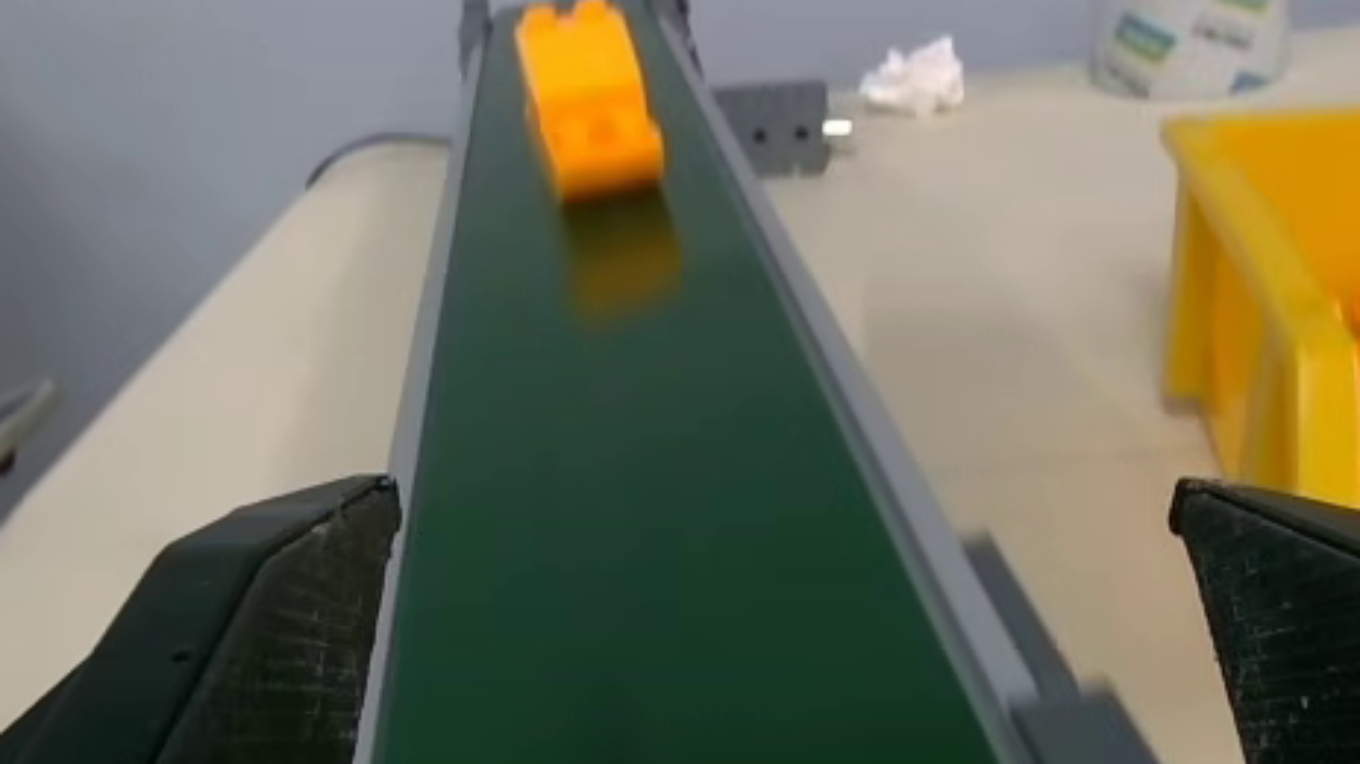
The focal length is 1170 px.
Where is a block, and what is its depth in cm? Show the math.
Pixel: (588, 98)
Endpoints: (530, 116), (642, 82)
Apparent span = sqrt((642 - 530)^2 + (116 - 82)^2) = 117 px
Actual span ≈ 3.3 cm
Distance = focal length * actual span / apparent span = 1170 * 3.3 / 117 = 33.0 cm
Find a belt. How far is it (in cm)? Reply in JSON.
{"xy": [656, 650], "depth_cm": 15.9}
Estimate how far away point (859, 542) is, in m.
0.18
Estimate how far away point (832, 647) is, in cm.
15.7
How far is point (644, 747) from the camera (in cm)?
14.3
